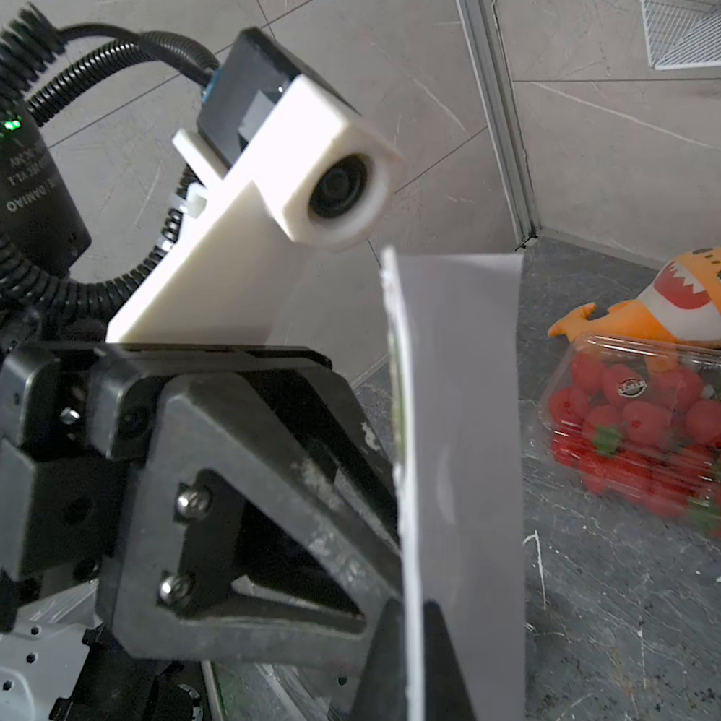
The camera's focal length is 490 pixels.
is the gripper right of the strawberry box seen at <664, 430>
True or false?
False.
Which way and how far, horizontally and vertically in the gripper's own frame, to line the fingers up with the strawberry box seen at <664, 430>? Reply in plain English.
The alignment correction needed for the strawberry box seen at <664, 430> in gripper coordinates is 8.5 inches to the right and 6.6 inches down.
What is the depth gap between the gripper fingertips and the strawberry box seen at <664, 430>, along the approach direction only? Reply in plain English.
The strawberry box seen at <664, 430> is 11.6 inches ahead.
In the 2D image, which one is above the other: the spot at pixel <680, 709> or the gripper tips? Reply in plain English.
In the 2D image, the gripper tips are above the spot at pixel <680, 709>.
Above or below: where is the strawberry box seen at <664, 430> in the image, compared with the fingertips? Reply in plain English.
In the image, the strawberry box seen at <664, 430> is above the fingertips.
